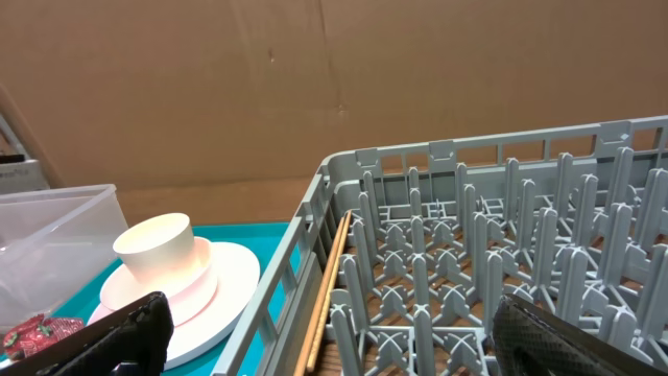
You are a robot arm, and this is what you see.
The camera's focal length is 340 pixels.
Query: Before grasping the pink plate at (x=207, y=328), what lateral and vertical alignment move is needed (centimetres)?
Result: Left: 12.4 cm and down: 19.5 cm
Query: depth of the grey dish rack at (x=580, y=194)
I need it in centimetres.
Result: 32.2 cm
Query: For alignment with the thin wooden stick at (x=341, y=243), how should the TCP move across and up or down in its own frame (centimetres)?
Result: Right: 1.1 cm and down: 15.5 cm
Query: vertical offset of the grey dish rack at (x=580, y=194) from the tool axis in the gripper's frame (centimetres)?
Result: Down: 7.0 cm
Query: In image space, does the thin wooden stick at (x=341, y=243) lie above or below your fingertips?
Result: Above
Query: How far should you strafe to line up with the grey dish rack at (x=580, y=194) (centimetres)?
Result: Right: 23.8 cm
